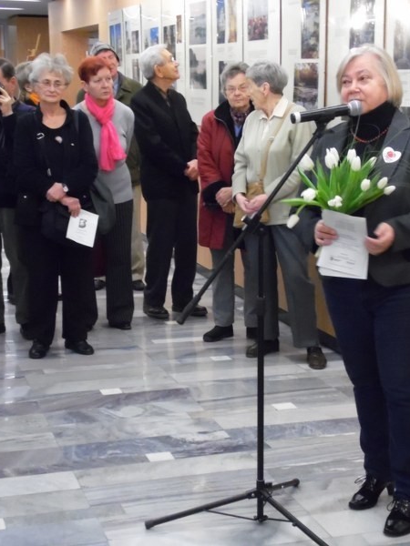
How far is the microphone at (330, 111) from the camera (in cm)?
298.2
